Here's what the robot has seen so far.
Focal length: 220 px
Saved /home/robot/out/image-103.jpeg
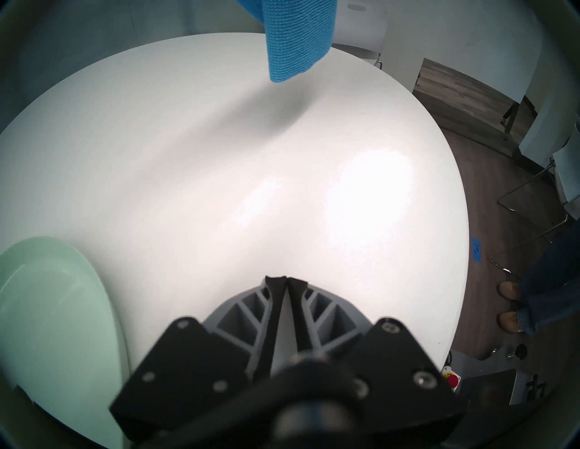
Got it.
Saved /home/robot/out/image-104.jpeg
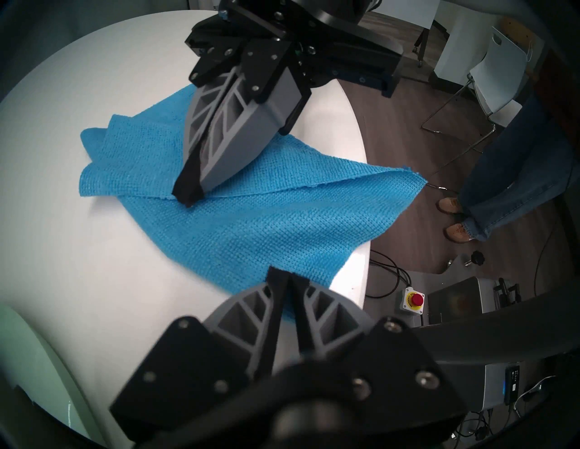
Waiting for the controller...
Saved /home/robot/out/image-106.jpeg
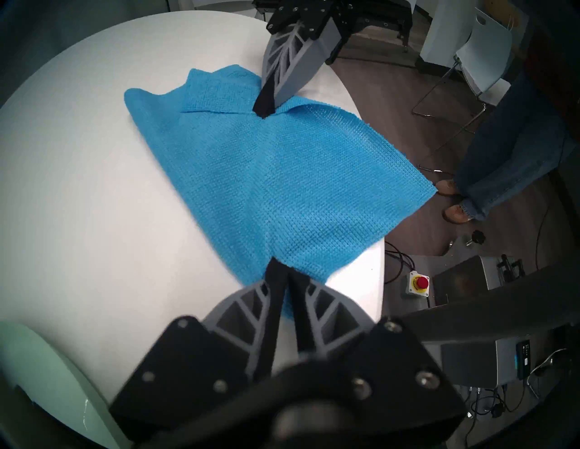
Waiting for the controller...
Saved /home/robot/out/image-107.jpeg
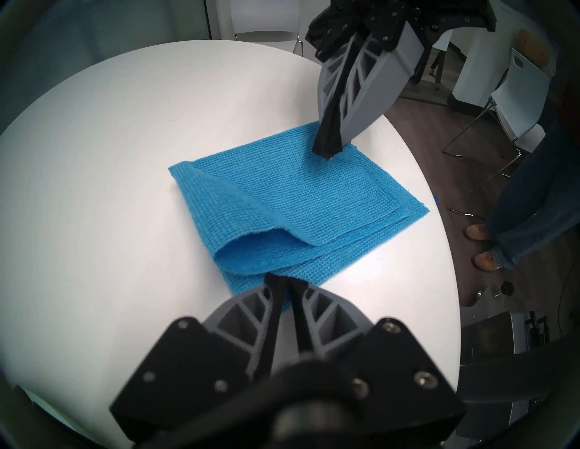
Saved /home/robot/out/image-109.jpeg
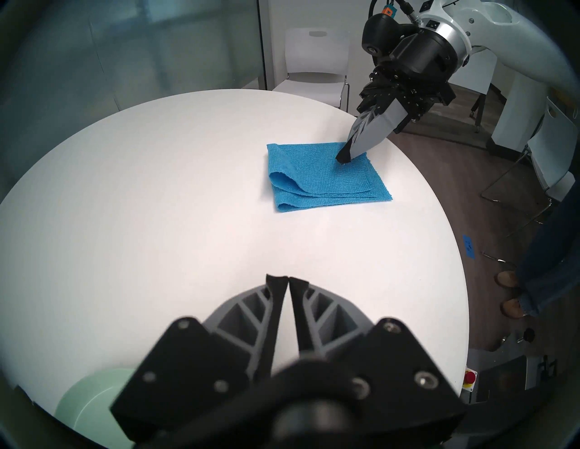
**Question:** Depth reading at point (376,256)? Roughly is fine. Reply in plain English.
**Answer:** Seen from the camera, point (376,256) lies at a depth of 212mm.

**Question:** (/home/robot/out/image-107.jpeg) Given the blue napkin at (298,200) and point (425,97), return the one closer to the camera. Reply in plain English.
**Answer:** Looking at the blue napkin at (298,200) and point (425,97), the camera sits closer to the blue napkin at (298,200).

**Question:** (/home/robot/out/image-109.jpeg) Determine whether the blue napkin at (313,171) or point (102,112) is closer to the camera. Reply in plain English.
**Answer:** Measured from the camera, the closer of the blue napkin at (313,171) and point (102,112) is the blue napkin at (313,171).

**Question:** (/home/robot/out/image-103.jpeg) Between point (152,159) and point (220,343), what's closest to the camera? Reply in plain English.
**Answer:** Comparing how far point (152,159) and point (220,343) are from the camera, the nearer is point (220,343).

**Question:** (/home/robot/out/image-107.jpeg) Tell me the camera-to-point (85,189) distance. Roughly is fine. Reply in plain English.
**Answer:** The depth of point (85,189) is 170mm.

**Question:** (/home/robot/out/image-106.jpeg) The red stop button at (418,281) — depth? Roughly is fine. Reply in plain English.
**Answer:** Relative to the camera, the red stop button at (418,281) sits at a depth of 706mm.

